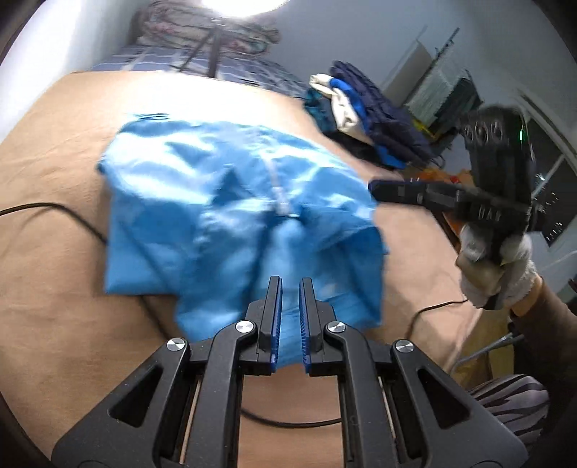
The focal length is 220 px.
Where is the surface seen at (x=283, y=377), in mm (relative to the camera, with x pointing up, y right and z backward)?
(-123, -4, -155)

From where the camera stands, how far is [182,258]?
0.153 m

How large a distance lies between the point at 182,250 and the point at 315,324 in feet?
0.391

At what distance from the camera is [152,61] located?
1.655 ft

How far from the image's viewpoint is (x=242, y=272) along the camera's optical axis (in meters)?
0.167

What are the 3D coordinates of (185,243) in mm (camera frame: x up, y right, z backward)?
(-12, -79, -158)

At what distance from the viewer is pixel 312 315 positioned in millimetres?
87

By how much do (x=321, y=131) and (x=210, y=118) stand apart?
29.5cm

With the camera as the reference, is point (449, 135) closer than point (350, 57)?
No

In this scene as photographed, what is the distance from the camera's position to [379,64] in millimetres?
1715

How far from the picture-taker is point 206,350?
0.221ft

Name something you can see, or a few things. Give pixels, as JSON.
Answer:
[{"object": "blue garment", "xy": [230, 201]}]

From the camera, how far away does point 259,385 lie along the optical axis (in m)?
0.142

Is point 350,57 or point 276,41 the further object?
point 350,57

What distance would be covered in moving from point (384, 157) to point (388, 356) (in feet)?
1.828

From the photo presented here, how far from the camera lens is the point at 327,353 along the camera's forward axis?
0.227 feet

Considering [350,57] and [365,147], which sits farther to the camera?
[350,57]

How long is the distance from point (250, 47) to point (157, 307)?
1273 mm
